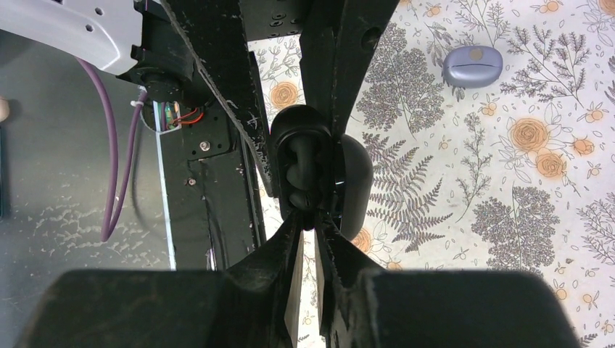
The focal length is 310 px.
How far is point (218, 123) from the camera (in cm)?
43.7
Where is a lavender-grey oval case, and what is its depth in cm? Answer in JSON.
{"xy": [473, 67], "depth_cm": 35.7}
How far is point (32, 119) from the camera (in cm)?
52.2
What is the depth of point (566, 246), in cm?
34.1
